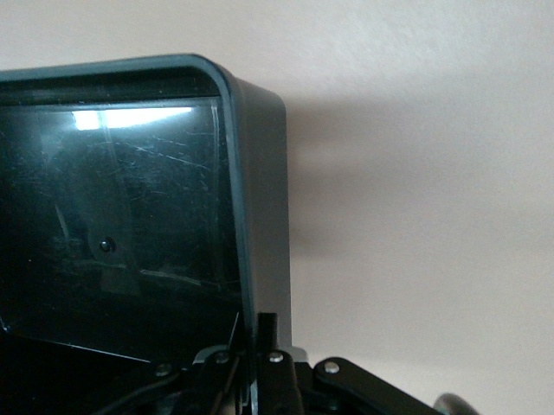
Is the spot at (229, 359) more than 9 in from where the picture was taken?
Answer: No.
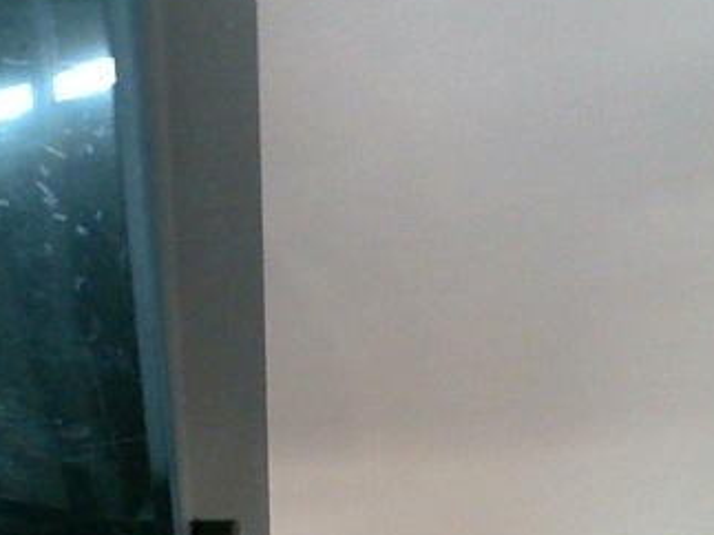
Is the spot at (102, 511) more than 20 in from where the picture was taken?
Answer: No.
